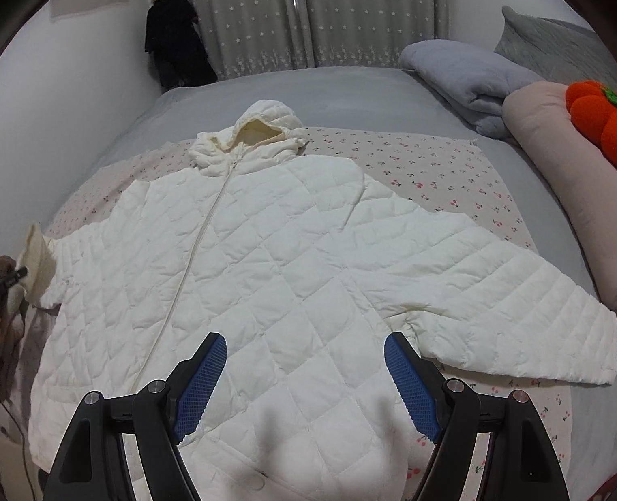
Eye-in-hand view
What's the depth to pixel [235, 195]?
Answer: 14.2 in
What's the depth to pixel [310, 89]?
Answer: 30.4 in
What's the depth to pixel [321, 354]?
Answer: 7.8 in
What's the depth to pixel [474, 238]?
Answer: 11.2 in
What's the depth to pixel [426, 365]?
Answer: 3.2 in
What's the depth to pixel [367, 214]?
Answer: 11.8 in
